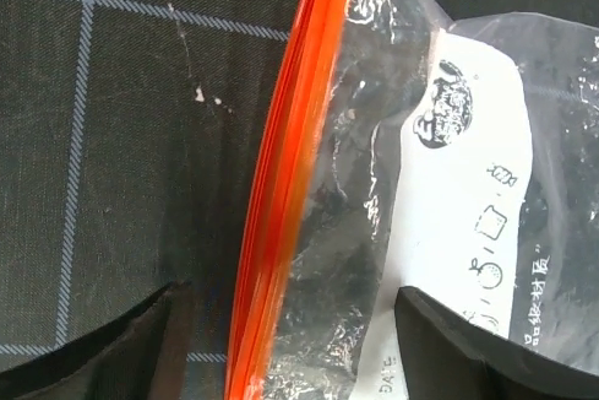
Which way should I jog the tool to line it up with the bag at (513, 142), left or right?
A. left B. right
B. right
Need the left-right offset of the white printed label at (467, 134) wrt the fingertips.
A. 55 millimetres to the right B. 55 millimetres to the left
A. 55 millimetres to the right
Would a 20 millimetres advance of the TCP along its approach vector fall short of the white printed label at (467, 134)?
A. Yes B. No
A. Yes
